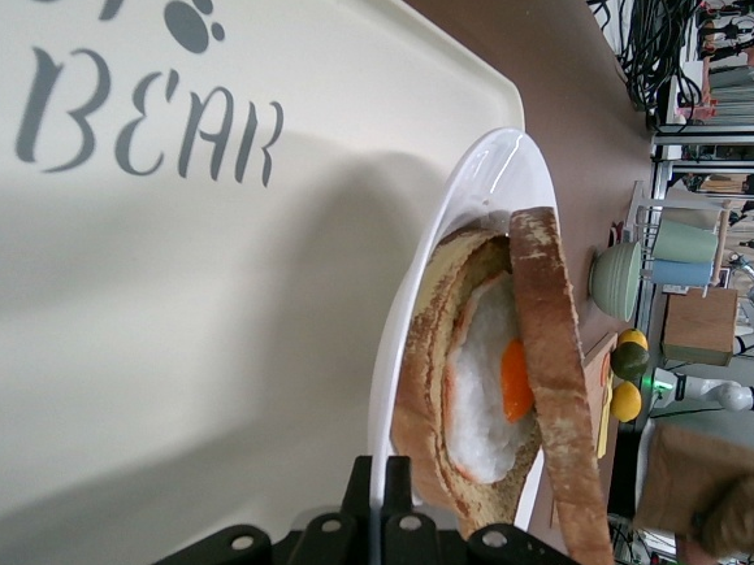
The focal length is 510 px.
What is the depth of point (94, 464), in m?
0.142
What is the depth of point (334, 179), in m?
0.217
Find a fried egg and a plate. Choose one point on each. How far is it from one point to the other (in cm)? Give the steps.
Fried egg: pixel (489, 418), depth: about 19.3 cm
Plate: pixel (501, 178), depth: about 21.1 cm
Offset across the image: about 9.7 cm
Depth offset = 21.1 - 19.3 = 1.8 cm
Total distance = sqrt(offset across the image^2 + depth offset^2) = sqrt(9.7^2 + 1.8^2) = 9.9 cm
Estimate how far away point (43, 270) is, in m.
0.126
